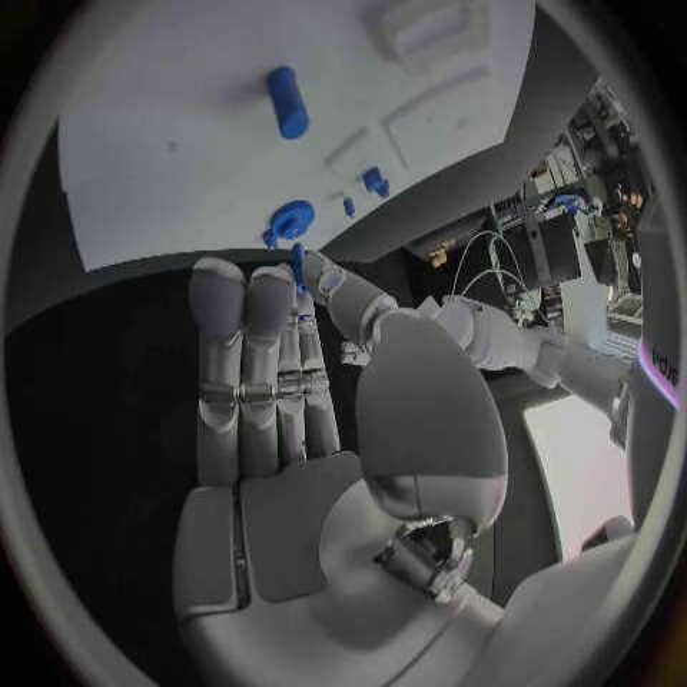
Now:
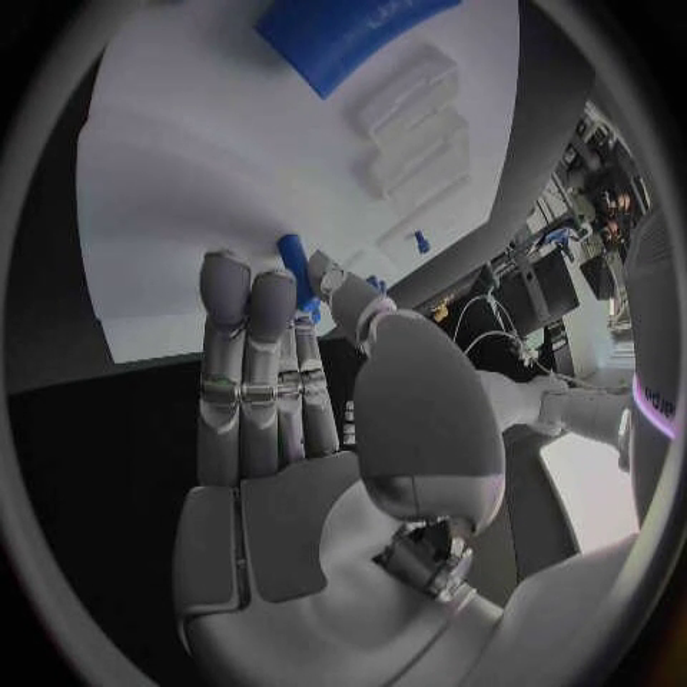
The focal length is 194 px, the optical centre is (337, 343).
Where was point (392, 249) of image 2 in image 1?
[398, 132]
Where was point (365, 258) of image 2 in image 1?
[368, 137]
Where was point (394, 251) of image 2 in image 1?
[400, 138]
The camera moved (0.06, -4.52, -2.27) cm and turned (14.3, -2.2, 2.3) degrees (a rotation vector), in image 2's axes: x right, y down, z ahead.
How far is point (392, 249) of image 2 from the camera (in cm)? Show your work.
Same point in image 1: (398, 132)
Lens distortion: too large to triangulate
Depth ~ 20.9 cm
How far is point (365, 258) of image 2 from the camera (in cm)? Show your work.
Same point in image 1: (368, 137)
Lens distortion: too large to triangulate
Depth ~ 20.9 cm
